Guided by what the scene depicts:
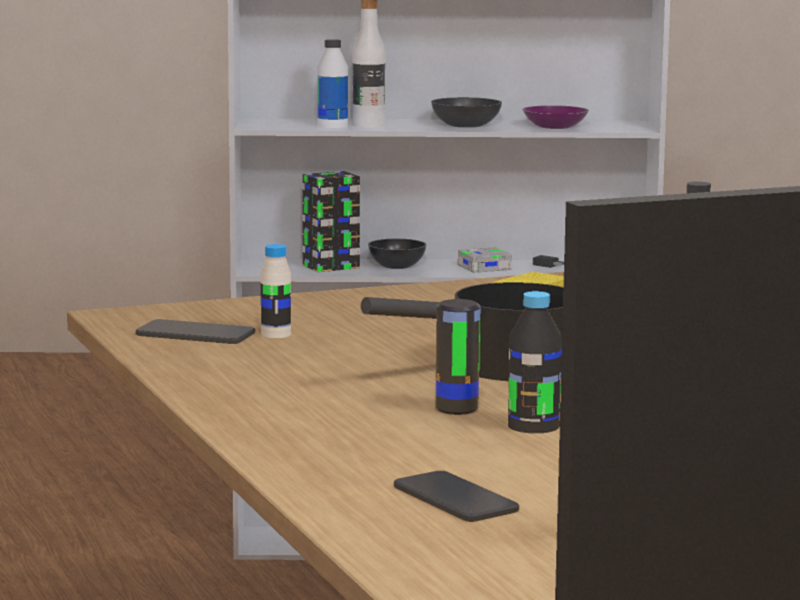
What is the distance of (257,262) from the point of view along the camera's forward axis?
3851 millimetres

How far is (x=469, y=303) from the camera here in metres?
2.46

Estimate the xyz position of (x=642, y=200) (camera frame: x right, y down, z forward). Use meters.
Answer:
(0.171, -0.070, 1.430)

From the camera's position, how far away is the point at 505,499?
212.6cm

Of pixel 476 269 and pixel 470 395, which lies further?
pixel 476 269

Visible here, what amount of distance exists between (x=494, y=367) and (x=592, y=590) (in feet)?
3.77

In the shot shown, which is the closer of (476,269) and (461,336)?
(461,336)

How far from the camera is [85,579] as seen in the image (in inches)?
147.31

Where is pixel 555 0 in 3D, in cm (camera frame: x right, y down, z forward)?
(29.0, -55.8, 378.4)

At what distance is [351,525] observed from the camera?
2.07 metres

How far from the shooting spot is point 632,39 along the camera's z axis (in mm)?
3802

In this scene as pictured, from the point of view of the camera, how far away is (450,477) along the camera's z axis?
219.8cm

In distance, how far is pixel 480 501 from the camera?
2.12 metres

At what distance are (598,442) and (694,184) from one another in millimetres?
550

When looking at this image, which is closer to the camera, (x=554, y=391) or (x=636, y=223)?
(x=636, y=223)

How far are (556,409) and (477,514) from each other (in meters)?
0.35

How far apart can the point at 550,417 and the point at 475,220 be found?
4.961ft

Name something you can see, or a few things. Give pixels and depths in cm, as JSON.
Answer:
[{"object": "bottle", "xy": [534, 369], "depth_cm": 237.3}, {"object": "can", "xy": [457, 356], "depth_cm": 244.4}]
